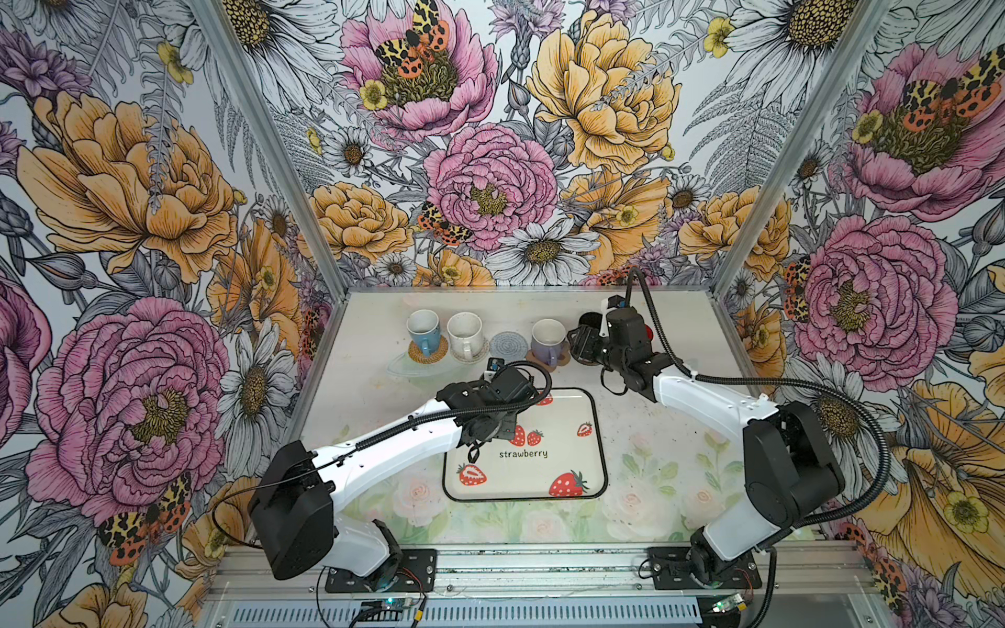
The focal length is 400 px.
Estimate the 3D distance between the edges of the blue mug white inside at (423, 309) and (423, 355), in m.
0.125
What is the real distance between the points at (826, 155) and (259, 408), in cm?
136.5
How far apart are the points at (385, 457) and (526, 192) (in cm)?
78.3
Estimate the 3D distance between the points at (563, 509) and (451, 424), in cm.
43.2
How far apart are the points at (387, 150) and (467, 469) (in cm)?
76.9
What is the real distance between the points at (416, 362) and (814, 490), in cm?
86.2
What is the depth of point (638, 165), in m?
0.985
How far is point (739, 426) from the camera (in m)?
0.506
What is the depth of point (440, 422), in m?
0.530
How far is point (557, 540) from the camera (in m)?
0.785
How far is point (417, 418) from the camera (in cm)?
51.2
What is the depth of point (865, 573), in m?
0.756
